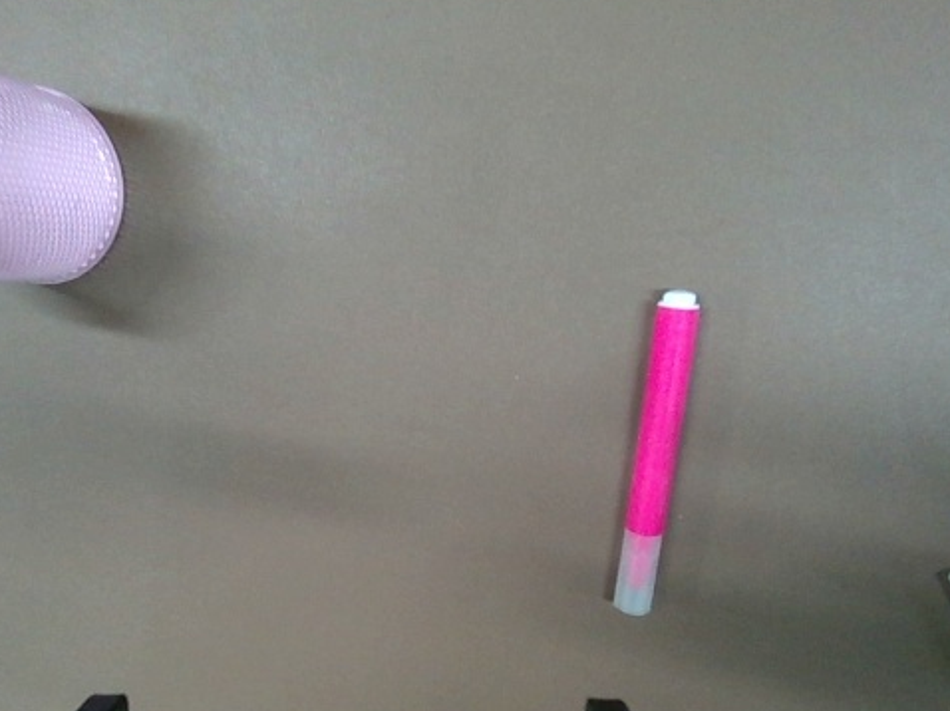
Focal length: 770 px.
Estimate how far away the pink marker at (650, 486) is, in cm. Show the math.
True span ≈ 13.4 cm
Edge pixels: (630, 614), (682, 290)
Span in the image = √((682 - 630)² + (614 - 290)²) = 328 px
Depth = focal length × true span / span in the image = 770 × 13.4 / 328 = 31.5 cm
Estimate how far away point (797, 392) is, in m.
0.30
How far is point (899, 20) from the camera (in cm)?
26.2
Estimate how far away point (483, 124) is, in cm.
29.5
